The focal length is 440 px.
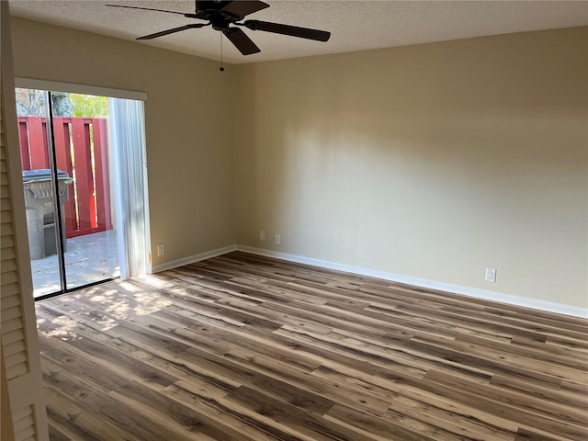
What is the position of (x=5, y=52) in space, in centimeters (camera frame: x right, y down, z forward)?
(-72, -42, 109)

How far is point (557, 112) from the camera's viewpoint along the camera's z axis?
382 centimetres

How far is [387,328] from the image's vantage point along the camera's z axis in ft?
12.0

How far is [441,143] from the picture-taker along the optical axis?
4410 mm

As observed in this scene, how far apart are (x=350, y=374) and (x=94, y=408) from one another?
161 centimetres

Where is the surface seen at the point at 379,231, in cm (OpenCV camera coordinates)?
(97, 12, 491)

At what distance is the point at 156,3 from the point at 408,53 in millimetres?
2545

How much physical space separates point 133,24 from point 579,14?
3.54 meters

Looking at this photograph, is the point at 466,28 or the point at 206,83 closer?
the point at 466,28

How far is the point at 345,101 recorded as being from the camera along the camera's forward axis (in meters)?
4.94

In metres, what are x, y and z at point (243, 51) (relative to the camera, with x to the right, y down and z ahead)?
(-0.35, -1.17, 3.03)

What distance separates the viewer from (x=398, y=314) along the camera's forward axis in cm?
394

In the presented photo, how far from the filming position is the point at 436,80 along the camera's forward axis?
4355mm

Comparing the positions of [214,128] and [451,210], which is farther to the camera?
[214,128]

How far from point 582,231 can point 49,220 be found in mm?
4961

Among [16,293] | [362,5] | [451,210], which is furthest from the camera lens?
[451,210]

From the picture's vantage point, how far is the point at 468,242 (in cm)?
438

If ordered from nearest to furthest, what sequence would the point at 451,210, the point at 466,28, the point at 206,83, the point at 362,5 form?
the point at 362,5 < the point at 466,28 < the point at 451,210 < the point at 206,83

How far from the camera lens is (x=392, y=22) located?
3.57 metres

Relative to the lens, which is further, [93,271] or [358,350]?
[93,271]

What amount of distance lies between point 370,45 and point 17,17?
3184 millimetres

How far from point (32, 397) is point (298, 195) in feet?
14.4

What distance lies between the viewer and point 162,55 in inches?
189
